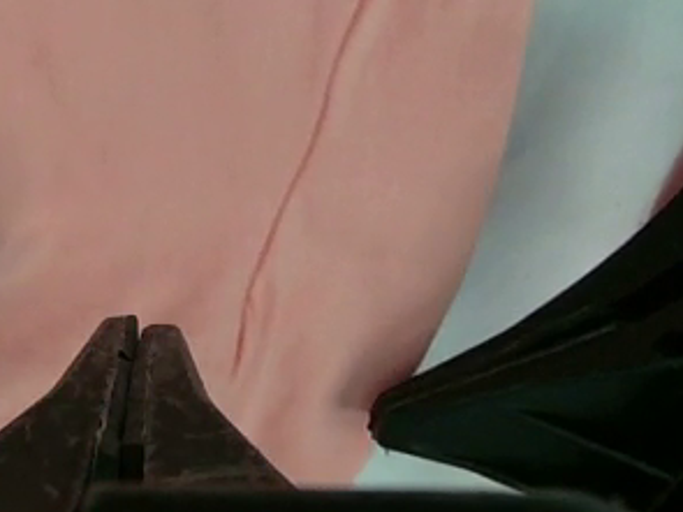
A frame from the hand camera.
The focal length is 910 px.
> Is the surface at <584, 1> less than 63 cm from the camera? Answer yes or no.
yes
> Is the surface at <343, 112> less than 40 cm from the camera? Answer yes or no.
yes
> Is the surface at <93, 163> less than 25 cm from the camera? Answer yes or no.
yes
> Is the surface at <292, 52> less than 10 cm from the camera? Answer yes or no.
no
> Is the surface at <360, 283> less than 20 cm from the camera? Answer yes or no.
no
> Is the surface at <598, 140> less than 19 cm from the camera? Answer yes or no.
no
